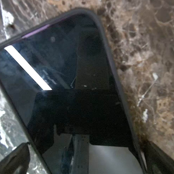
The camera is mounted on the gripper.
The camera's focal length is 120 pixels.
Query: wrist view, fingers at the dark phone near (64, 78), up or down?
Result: Up from the camera's view.
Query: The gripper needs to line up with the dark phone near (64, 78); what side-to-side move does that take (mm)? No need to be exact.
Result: It's 15mm to the left.
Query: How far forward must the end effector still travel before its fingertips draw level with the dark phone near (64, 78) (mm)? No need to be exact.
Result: 16mm from the fingertips.
